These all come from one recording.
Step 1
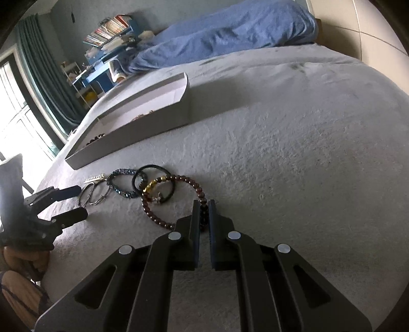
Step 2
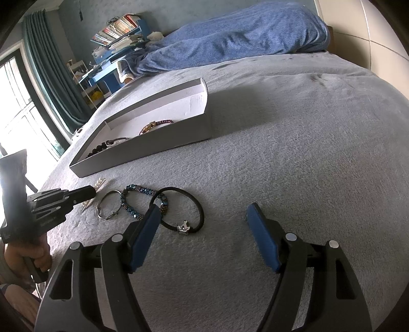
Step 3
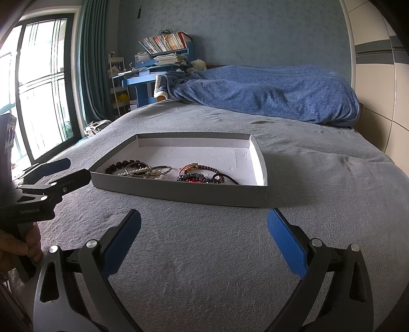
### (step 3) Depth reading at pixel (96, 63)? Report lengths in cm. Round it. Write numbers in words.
one hundred thirty-one centimetres

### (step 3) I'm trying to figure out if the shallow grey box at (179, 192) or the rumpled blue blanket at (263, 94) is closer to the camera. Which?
the shallow grey box

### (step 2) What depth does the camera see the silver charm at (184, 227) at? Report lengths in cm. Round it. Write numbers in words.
twelve centimetres

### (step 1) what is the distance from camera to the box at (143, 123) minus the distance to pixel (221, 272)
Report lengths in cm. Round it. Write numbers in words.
thirteen centimetres

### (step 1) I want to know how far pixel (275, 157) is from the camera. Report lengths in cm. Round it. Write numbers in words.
thirteen centimetres

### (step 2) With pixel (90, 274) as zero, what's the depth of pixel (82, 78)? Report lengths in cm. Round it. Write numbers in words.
one hundred six centimetres

